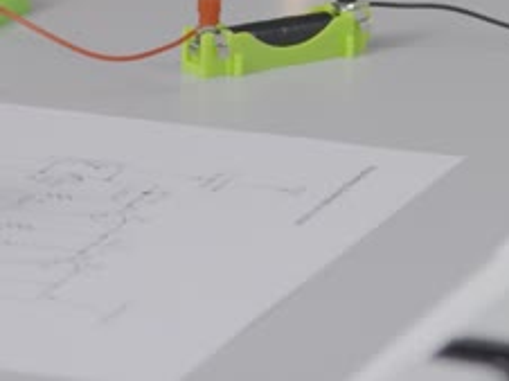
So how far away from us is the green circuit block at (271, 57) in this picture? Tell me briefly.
Estimated at 4.9 ft.

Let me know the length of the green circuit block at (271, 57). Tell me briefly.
Approximately 0.3 ft.

